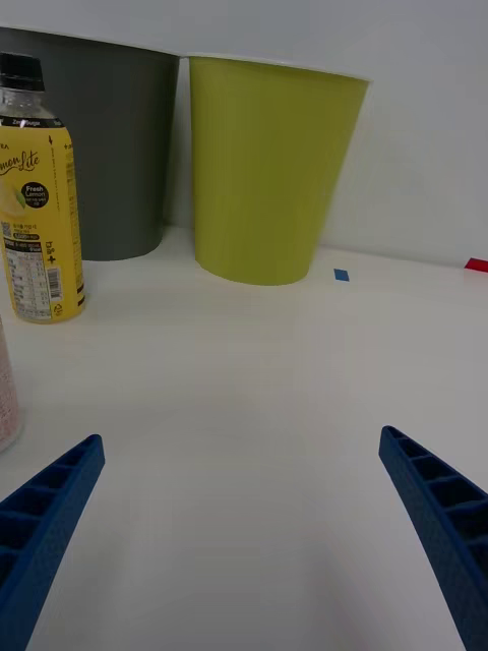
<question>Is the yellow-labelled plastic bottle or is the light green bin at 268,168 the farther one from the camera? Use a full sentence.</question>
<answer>Of the yellow-labelled plastic bottle and the light green bin at 268,168, the one with the larger depth is the light green bin.</answer>
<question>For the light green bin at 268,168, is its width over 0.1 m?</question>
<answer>yep</answer>
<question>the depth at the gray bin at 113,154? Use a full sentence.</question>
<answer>The camera is separated from the gray bin at 113,154 by 0.424 m.</answer>
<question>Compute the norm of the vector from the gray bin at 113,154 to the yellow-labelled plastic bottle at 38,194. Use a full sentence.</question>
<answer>The distance from the gray bin at 113,154 to the yellow-labelled plastic bottle is 0.150 m.</answer>
